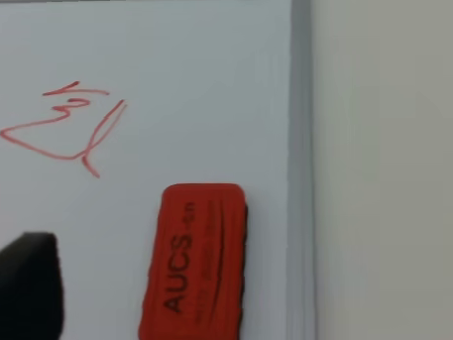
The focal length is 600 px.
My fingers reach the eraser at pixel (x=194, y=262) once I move 3.4 cm to the left, 16.1 cm down and 21.0 cm forward.
